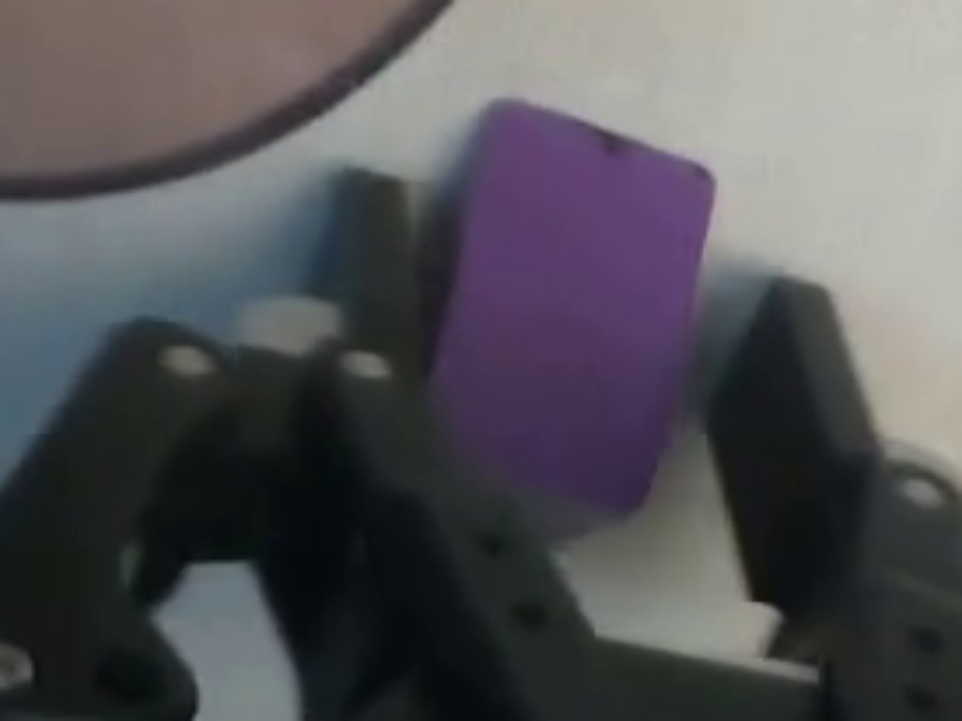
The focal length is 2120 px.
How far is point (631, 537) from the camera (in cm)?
27.8
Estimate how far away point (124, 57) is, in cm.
13.1
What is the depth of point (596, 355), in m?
0.234
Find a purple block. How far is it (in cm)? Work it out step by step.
Pixel: (564, 337)
Edge pixels: (540, 494), (602, 136)
Size in the image = √((602 − 540)² + (494 − 136)²) = 363 px
Actual size ≈ 4.2 cm
Distance = focal length × actual size ÷ size in the image = 2120 × 4.2 ÷ 363 = 24.5 cm
